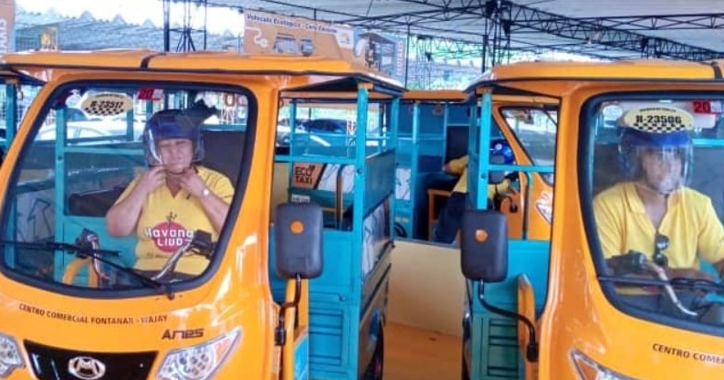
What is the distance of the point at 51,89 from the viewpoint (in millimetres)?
2983

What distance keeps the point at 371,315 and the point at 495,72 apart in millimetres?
1534

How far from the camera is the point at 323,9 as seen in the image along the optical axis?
1994 centimetres

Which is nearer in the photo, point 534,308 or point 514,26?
point 534,308

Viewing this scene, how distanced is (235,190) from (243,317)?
439mm

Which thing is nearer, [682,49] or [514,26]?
[514,26]

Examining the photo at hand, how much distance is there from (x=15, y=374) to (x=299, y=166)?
3387mm

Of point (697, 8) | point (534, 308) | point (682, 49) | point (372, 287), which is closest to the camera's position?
point (534, 308)

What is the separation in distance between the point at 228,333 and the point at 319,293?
3.20 feet

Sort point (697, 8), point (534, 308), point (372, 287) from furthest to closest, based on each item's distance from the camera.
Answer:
1. point (697, 8)
2. point (372, 287)
3. point (534, 308)

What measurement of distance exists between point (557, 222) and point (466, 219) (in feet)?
1.12

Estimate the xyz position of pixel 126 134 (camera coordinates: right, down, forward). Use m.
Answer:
(-0.89, -0.21, 3.15)

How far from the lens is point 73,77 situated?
2.95 m

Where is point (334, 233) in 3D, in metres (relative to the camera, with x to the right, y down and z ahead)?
(-0.12, 0.18, 3.58)

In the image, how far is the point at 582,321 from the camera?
2.71m

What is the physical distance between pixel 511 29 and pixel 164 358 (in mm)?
18957

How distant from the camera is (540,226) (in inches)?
241

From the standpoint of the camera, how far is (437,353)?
588cm

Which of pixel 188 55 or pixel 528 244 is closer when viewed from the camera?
pixel 188 55

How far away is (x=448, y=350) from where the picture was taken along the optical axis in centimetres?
599

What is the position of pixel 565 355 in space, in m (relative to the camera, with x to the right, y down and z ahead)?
(0.65, 0.53, 2.73)

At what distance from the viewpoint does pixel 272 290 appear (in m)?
3.50

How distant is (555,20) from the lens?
2025 cm
